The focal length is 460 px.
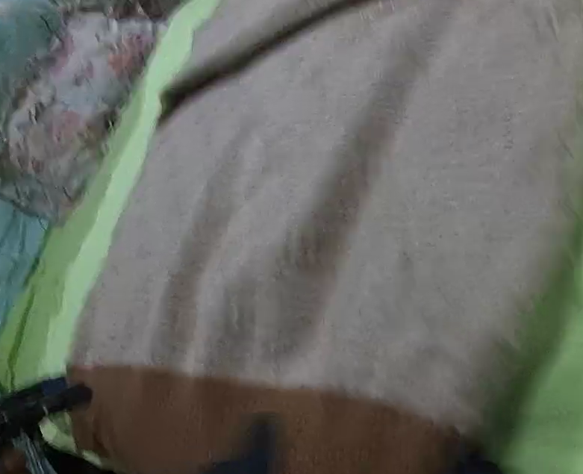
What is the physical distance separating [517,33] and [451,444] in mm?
151

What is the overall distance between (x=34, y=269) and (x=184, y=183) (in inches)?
21.69

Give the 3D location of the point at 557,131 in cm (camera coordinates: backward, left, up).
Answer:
(-11.4, -7.4, 3.3)

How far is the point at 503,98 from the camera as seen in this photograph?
143 millimetres

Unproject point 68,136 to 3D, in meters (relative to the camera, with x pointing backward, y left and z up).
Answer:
(-0.744, 0.401, 0.191)

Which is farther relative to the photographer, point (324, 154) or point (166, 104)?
point (166, 104)

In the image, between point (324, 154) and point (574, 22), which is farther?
point (324, 154)

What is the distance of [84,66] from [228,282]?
719 millimetres

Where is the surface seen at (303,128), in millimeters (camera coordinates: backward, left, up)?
(-276, -6, 67)

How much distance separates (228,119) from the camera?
36.2cm

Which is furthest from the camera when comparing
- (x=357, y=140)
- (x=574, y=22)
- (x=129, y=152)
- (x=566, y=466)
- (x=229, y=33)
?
(x=129, y=152)

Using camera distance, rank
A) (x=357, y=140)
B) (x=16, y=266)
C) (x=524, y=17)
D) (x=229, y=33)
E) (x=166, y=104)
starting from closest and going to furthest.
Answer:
1. (x=524, y=17)
2. (x=357, y=140)
3. (x=229, y=33)
4. (x=166, y=104)
5. (x=16, y=266)

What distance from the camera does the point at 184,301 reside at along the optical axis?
0.266 meters

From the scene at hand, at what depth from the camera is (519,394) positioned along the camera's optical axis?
3.89 inches

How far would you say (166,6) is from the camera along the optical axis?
2.576 feet

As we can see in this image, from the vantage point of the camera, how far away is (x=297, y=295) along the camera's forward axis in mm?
195

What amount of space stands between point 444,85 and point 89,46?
0.786 metres

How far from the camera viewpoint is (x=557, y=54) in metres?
0.127

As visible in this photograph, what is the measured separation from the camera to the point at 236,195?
28.6 centimetres

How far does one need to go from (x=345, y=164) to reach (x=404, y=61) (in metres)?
0.062

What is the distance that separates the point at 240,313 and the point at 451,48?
0.157 metres

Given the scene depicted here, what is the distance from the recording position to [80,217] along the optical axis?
687mm

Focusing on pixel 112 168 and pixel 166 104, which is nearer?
pixel 166 104
